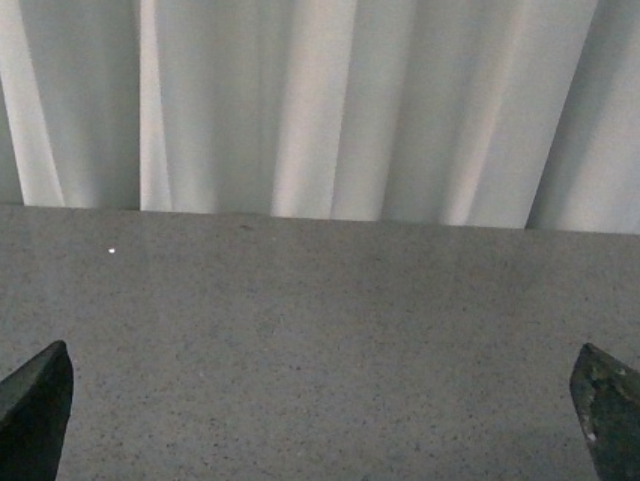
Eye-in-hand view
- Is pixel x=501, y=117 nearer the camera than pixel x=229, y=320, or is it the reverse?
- Pixel x=229, y=320.
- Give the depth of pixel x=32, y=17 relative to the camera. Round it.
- 0.52m.
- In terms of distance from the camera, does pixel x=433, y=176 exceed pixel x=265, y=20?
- Yes.
